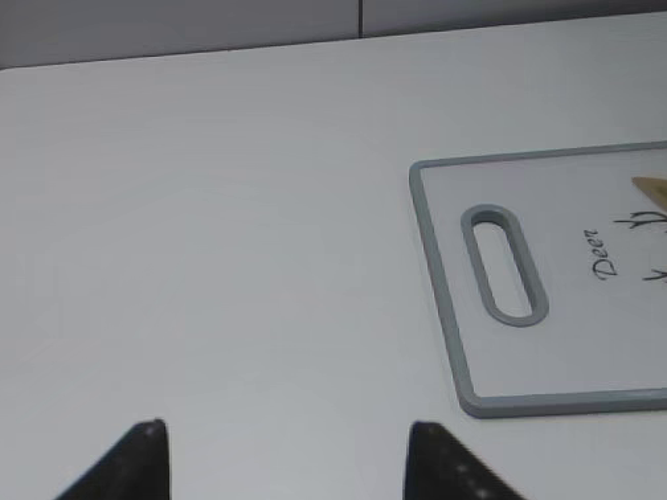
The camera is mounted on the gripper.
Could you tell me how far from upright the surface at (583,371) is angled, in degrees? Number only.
88
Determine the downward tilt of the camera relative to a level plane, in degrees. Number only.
46
